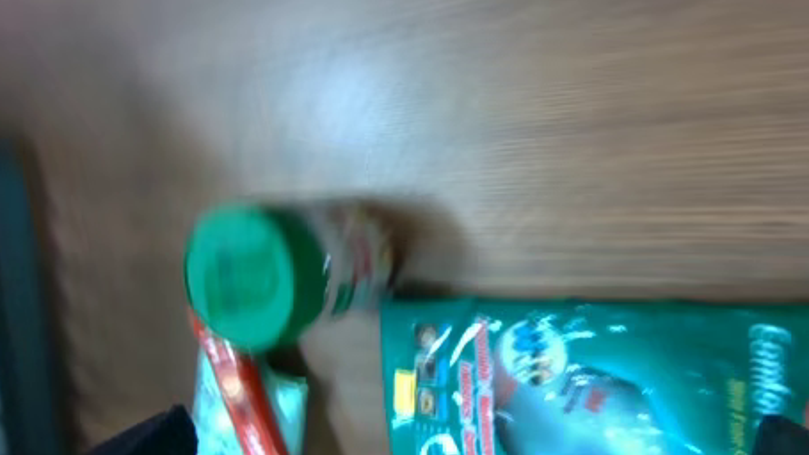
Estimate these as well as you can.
Which direction, right or left, in the image should the green-lidded jar at (x=287, y=263) be carried to place it onto the mint wipes packet at (x=578, y=409)?

Right.

To separate the mint wipes packet at (x=578, y=409) from the green-lidded jar at (x=287, y=263) by inserting the gripper between them, on which side of the mint wipes packet at (x=578, y=409) does it enter in the image, left or right?

Left.

